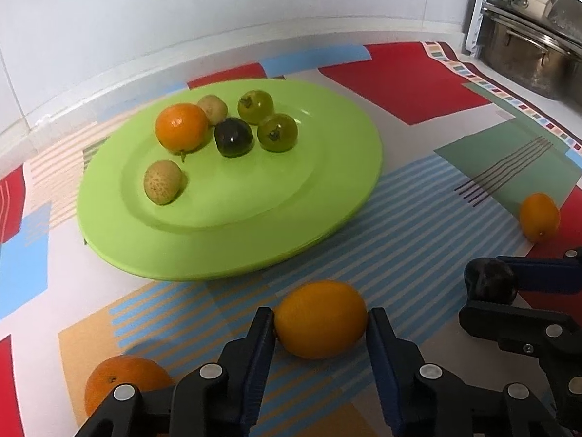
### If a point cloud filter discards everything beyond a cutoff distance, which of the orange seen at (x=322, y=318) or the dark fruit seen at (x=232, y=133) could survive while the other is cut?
The orange

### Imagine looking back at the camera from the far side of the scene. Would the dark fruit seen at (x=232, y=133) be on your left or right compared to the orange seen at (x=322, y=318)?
Right

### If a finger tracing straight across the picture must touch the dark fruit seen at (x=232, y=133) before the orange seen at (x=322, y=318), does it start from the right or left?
Left

